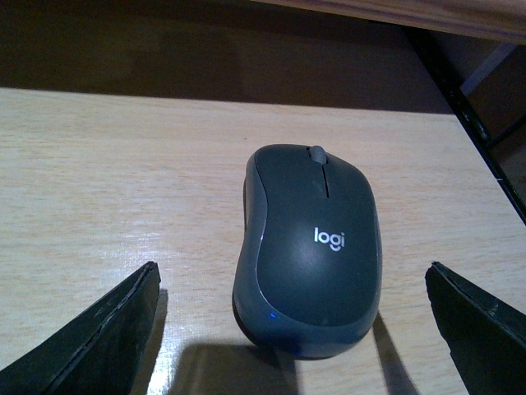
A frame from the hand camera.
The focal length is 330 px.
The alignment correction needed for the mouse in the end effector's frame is 0.7 centimetres to the right and 0.2 centimetres up.
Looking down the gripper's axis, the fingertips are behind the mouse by 1.1 centimetres.
